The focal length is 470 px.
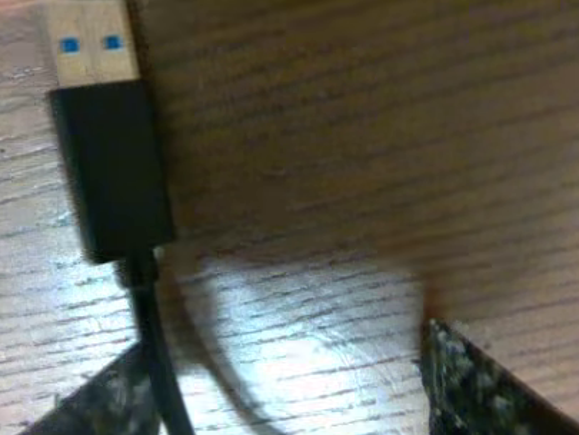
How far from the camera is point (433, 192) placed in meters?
0.086

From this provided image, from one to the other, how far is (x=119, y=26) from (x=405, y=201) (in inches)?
2.29

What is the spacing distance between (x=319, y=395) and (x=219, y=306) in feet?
0.102

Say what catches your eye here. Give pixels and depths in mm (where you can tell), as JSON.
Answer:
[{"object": "desk", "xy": [515, 122], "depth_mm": 82}, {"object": "black cable", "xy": [150, 359]}]

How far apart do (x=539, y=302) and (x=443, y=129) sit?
4.3cm

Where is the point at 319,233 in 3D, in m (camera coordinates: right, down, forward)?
(0.006, 0.003, 0.089)

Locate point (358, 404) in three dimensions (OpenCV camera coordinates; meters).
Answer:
(0.015, 0.042, 0.105)

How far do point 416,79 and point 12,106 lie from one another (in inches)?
2.76

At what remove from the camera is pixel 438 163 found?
0.277 feet

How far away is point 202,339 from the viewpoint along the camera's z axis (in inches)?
3.84

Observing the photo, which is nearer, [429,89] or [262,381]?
[429,89]

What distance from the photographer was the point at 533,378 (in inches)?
4.05

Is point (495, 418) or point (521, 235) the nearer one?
point (495, 418)

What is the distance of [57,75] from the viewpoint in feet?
0.253

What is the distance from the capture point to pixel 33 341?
0.097 meters

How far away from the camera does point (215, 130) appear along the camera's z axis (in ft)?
0.267

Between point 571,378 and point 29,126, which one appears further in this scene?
point 571,378

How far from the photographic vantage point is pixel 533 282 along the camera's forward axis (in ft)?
0.308
